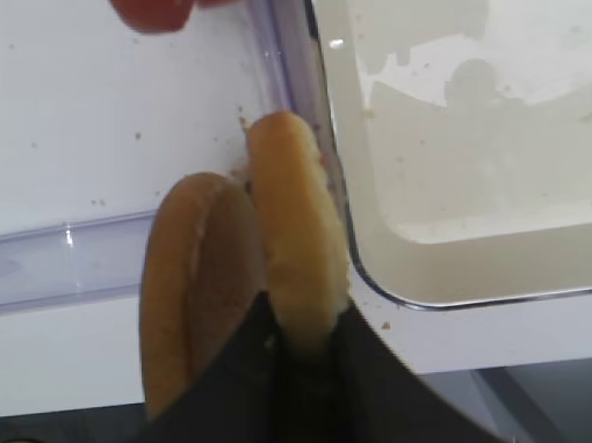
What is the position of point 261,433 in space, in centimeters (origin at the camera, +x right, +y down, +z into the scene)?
(-0.4, 2.6, 7.0)

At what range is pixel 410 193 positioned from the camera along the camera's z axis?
197 millimetres

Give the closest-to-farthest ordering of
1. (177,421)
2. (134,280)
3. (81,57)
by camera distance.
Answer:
(177,421)
(81,57)
(134,280)

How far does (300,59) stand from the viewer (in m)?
0.17

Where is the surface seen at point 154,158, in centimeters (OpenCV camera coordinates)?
(-4.9, -2.2, 19.8)

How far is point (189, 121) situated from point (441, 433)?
0.14 m

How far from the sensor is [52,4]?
17.1 cm

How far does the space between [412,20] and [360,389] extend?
121 millimetres

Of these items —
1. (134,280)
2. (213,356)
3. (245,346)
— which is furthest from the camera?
(134,280)

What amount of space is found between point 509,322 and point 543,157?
0.08 meters

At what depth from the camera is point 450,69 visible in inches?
6.79

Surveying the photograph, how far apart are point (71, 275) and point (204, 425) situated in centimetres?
17.6

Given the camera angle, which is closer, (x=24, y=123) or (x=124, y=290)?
(x=24, y=123)

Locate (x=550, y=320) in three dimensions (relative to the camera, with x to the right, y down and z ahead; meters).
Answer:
(0.102, 0.039, 0.229)

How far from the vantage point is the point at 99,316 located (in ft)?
0.79

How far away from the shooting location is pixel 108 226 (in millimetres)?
214

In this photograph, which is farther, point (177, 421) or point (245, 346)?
point (245, 346)

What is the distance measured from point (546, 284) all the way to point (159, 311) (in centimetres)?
12.8

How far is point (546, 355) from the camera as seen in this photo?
0.24 meters

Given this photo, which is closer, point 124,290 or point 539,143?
point 539,143

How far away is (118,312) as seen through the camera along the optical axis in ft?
0.78

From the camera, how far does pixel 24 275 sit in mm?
229

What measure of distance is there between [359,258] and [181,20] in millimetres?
92
